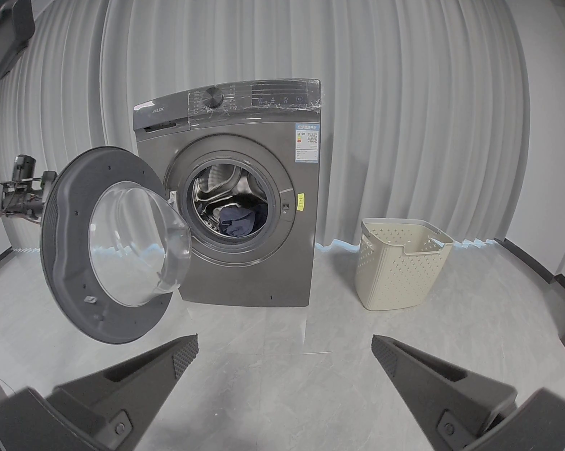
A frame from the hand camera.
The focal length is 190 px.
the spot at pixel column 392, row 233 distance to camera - 84.8 centimeters
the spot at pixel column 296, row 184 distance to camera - 56.6 centimeters
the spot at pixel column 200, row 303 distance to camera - 80.3 centimeters
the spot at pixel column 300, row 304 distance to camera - 77.2 centimeters
